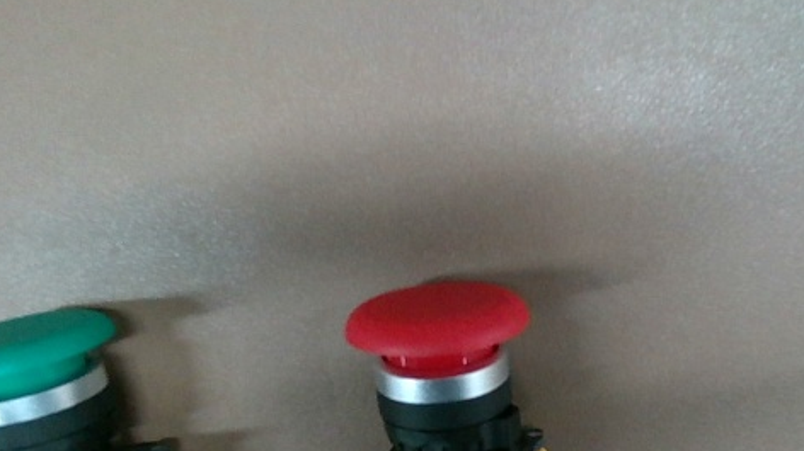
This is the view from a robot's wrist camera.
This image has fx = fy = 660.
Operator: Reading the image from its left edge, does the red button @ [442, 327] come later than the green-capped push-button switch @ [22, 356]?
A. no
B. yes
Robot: B. yes
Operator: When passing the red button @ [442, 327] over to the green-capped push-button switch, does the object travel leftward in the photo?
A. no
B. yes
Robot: B. yes
